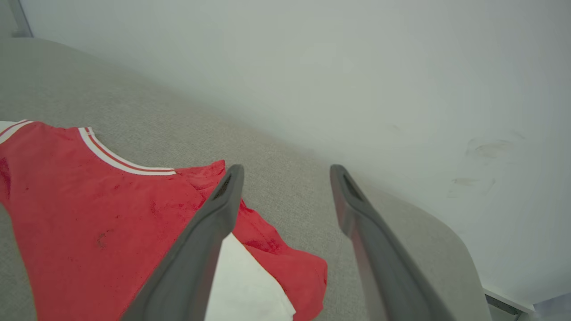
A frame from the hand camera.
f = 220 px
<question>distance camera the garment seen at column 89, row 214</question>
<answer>8.3 inches</answer>
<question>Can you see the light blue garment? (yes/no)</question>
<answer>no</answer>
